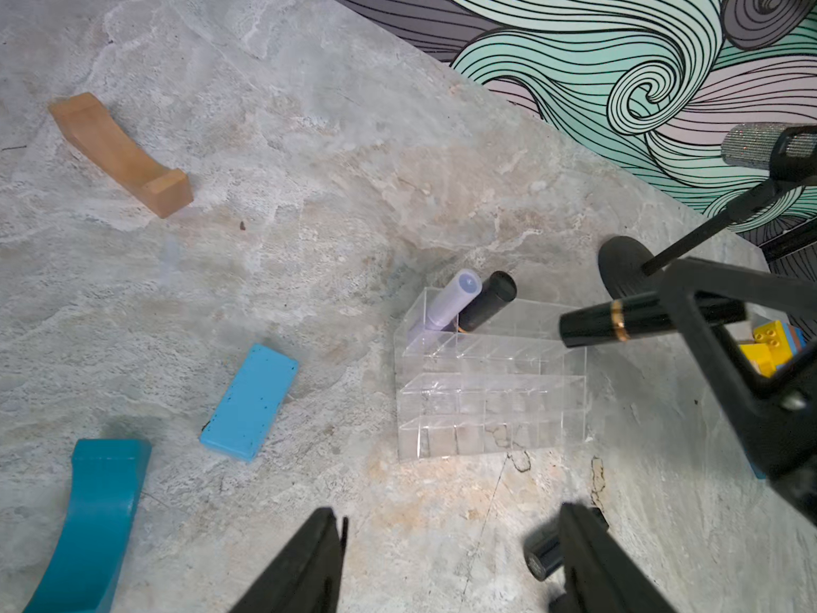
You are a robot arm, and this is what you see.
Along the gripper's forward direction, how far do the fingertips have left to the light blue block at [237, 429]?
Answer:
The light blue block at [237, 429]: 3.4 inches.
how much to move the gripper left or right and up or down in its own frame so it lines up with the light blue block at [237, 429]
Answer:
Shift 4.6 inches to the left and 1.9 inches down.
